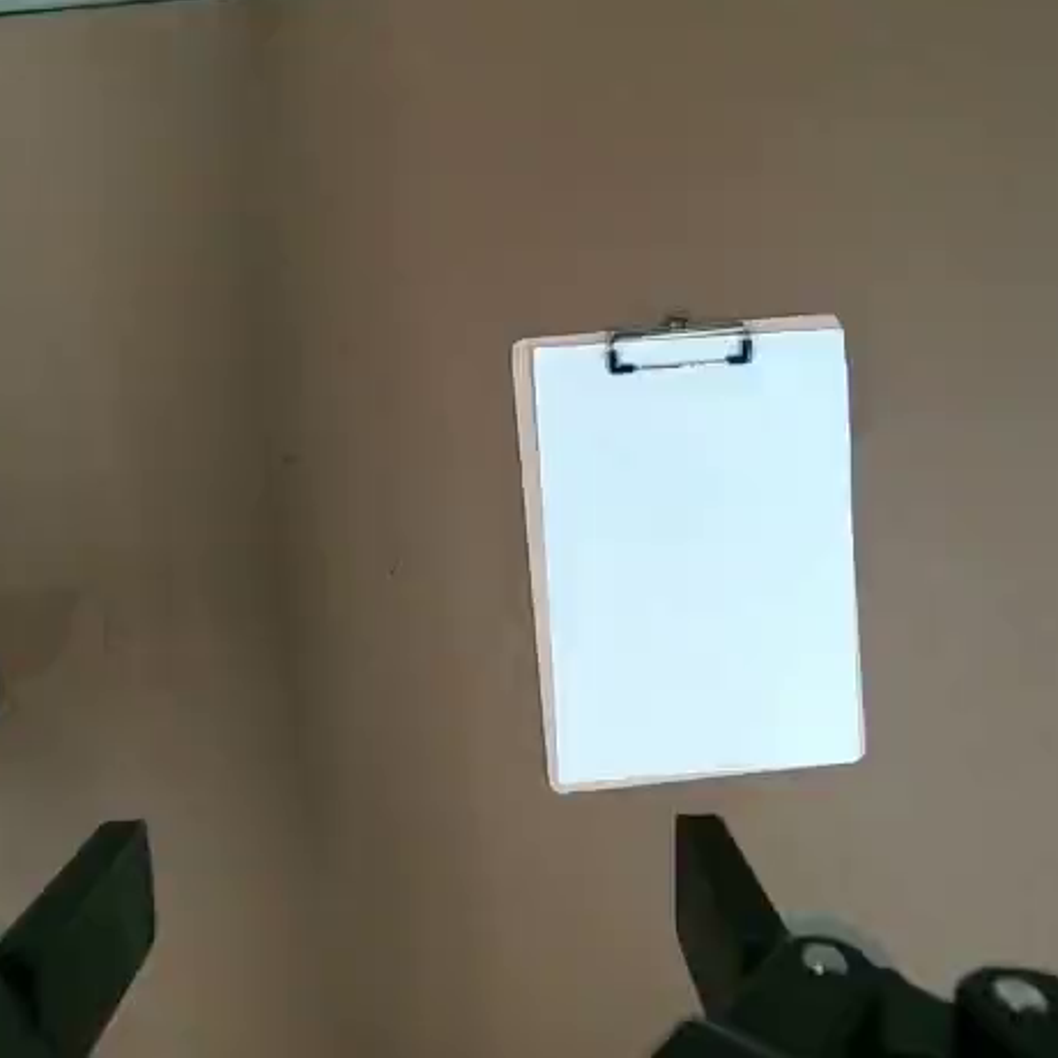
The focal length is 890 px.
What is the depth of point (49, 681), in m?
0.597
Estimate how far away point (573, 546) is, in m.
0.600
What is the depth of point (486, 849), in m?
0.612
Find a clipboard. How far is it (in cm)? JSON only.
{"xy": [684, 447], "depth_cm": 59.6}
